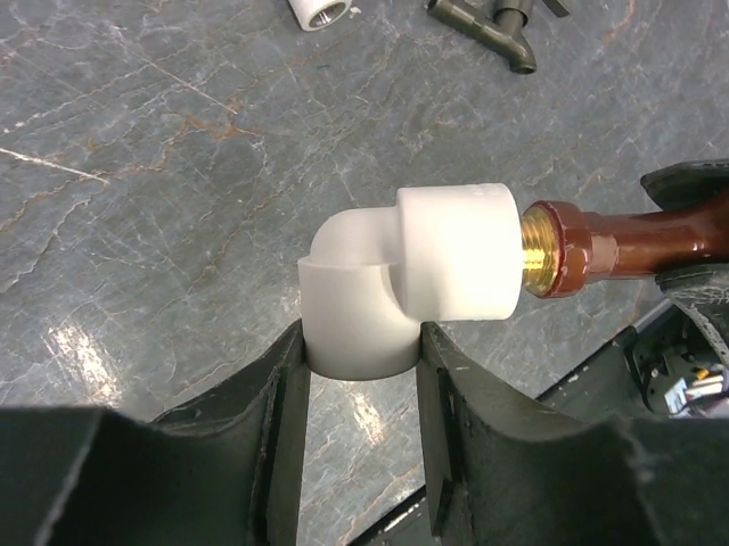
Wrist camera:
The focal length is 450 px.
Which of the white elbow fitting near (439, 279) and the spot at pixel (218, 306) is at the greater distance from the camera? Tell me briefly.
The spot at pixel (218, 306), I'd say.
From where the camera stands, is the spot at pixel (270, 321) or the spot at pixel (367, 366) closer? Answer in a sentence.
The spot at pixel (367, 366) is closer.
How much farther from the camera is the spot at pixel (669, 317) than the dark grey faucet near (496, 25) in centimetres? Answer in a sentence.
Depth difference is 10.5 centimeters.
I need to know if the spot at pixel (436, 59) is closer than 80 centimeters to the camera.
yes
Which of the spot at pixel (40, 494) and the spot at pixel (257, 104) is the camera farther from? Answer in a sentence.
The spot at pixel (257, 104) is the farther one.
how far is the white elbow fitting near (439, 279) from the dark grey faucet near (496, 25) in real life
Answer in centimetres. Tell me briefly.
33.1 centimeters or so.
